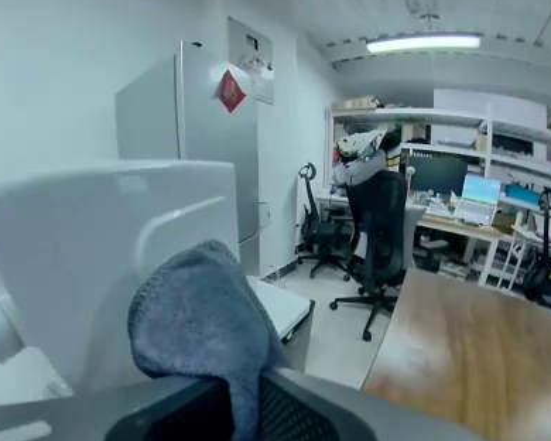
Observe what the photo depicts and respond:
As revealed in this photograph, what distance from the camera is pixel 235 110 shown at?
933 millimetres

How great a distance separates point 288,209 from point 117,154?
1.481 meters

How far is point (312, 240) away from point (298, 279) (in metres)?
0.404

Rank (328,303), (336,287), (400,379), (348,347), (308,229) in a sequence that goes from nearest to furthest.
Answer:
1. (400,379)
2. (348,347)
3. (328,303)
4. (336,287)
5. (308,229)

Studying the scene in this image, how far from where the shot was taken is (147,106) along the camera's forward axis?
779mm

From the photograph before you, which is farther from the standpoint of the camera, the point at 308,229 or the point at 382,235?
the point at 308,229

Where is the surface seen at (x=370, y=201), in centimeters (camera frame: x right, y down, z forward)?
(56.4, -12.4, 124.2)

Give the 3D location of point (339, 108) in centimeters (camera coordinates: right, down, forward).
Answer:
(86.2, -150.9, 275.4)

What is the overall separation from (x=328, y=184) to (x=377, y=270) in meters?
1.920

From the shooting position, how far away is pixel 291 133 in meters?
1.966

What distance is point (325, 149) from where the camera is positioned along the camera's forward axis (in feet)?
9.747

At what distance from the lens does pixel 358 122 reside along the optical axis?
296.7cm

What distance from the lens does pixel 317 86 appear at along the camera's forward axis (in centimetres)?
264.3

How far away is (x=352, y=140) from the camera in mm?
1143

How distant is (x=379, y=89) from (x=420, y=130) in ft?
3.447

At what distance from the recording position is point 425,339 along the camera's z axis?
320 mm

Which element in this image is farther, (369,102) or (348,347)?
(369,102)

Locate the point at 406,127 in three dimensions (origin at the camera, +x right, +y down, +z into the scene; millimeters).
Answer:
(1724, -1268, 2616)

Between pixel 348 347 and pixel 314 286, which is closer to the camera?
pixel 348 347

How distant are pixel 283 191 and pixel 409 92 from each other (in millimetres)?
2834

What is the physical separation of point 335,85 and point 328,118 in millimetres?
777

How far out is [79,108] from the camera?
809 mm

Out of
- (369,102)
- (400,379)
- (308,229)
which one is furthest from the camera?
(369,102)
